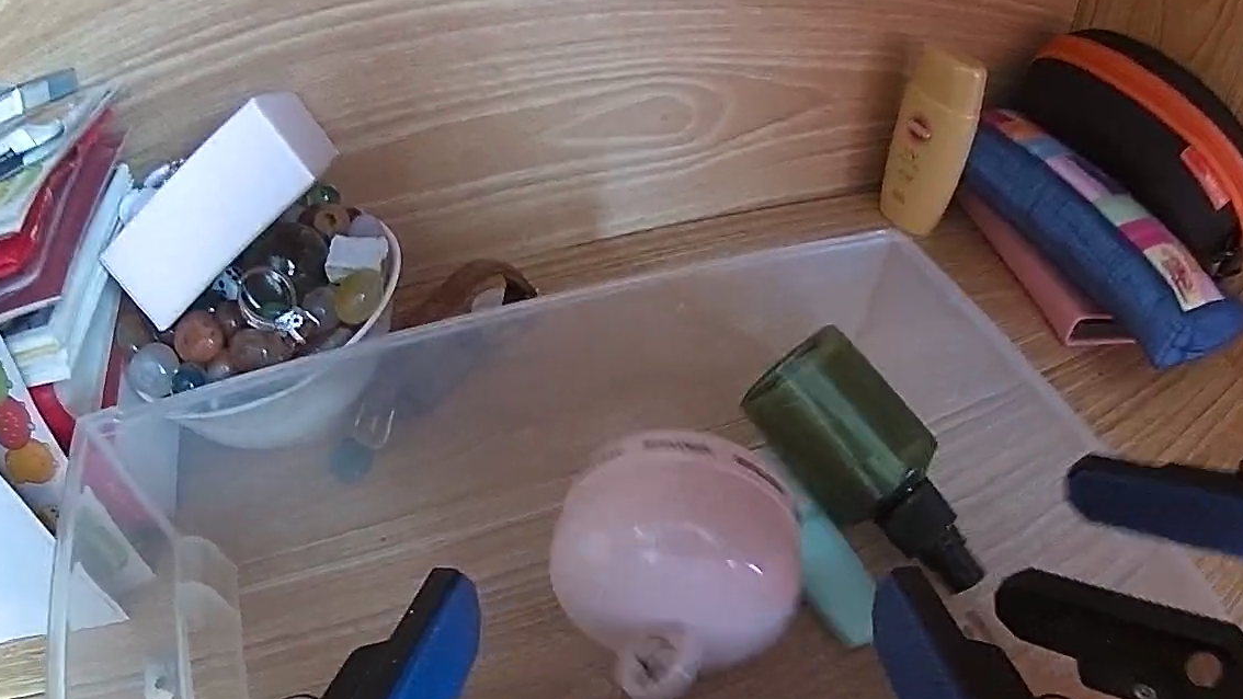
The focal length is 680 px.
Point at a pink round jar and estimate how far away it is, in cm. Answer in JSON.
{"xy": [677, 563], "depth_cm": 13.8}
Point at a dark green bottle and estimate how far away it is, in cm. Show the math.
Position in the image: (842, 426)
Edges: (827, 516), (928, 428)
Apparent size = sqrt((928 - 827)**2 + (516 - 428)**2) = 134 px
Actual size ~ 4.1 cm
Depth = focal length * actual size / apparent size = 680 * 4.1 / 134 = 20.8 cm
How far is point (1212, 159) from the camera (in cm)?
23.7
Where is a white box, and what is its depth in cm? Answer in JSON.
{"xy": [217, 212], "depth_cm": 15.7}
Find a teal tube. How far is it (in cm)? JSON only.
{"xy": [836, 580], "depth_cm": 19.1}
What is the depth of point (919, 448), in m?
0.196
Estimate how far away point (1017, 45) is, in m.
0.332
